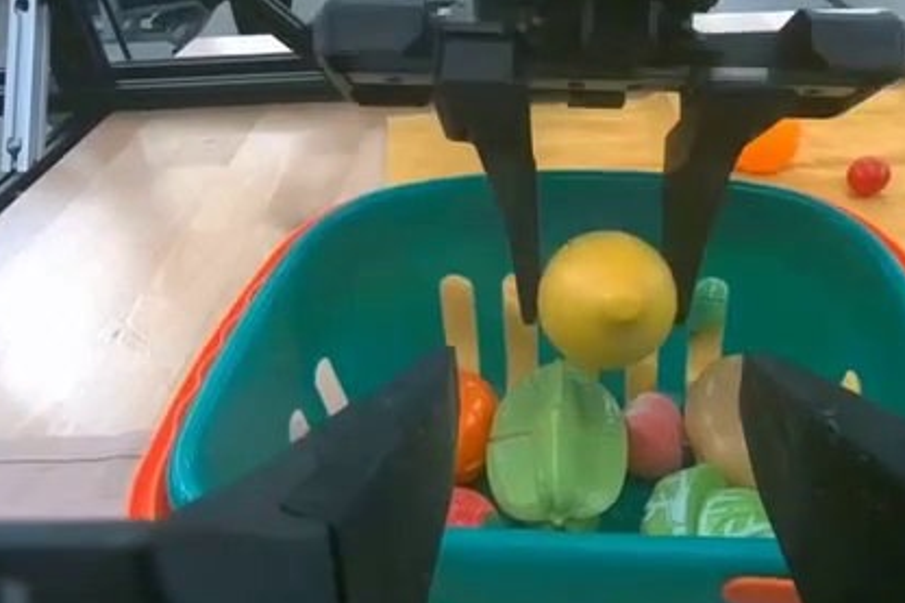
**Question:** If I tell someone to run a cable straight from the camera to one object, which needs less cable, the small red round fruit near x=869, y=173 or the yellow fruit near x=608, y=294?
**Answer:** the yellow fruit

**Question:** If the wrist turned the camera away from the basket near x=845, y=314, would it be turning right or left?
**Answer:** left

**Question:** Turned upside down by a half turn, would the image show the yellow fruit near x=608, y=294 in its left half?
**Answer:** yes

